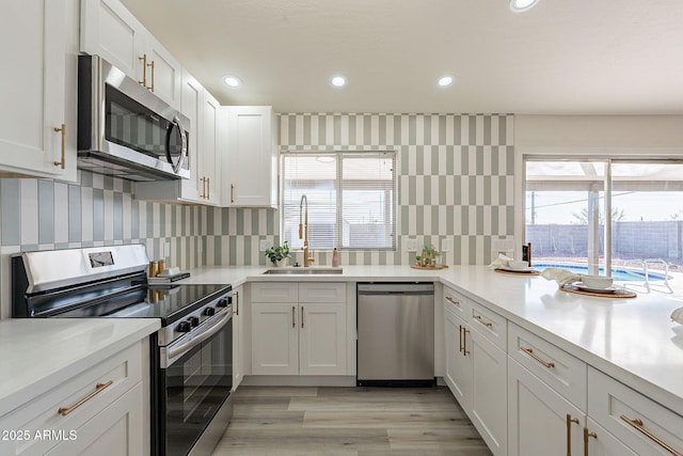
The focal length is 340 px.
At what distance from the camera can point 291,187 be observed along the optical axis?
3.38 meters

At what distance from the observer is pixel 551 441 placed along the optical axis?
1.22m

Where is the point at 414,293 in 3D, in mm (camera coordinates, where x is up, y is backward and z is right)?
(-511, -2654, 573)

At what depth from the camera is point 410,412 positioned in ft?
7.64

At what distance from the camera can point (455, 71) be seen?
270 cm

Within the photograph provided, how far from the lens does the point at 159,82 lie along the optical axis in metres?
1.91

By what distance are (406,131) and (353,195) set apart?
809 millimetres

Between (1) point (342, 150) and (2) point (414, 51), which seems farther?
(1) point (342, 150)

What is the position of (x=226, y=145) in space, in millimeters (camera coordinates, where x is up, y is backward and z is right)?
(716, -2949, -1000)

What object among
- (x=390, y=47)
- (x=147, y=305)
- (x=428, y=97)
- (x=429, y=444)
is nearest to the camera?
(x=147, y=305)

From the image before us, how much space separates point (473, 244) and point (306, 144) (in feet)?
6.27

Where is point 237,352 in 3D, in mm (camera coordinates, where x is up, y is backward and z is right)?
(-891, -2416, -743)

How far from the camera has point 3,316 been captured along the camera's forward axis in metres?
1.32

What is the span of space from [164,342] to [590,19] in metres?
3.02

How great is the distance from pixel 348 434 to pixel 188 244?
1987 millimetres

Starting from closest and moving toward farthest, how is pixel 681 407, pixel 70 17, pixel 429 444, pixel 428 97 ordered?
pixel 681 407 < pixel 70 17 < pixel 429 444 < pixel 428 97

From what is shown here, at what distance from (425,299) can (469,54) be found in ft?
6.18

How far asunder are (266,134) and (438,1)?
165cm

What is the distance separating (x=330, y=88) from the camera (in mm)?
2914

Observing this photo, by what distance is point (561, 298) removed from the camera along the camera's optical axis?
1701 millimetres

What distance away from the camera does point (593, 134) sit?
3.32 metres

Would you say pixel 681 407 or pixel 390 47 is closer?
pixel 681 407

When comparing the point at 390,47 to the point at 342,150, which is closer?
the point at 390,47
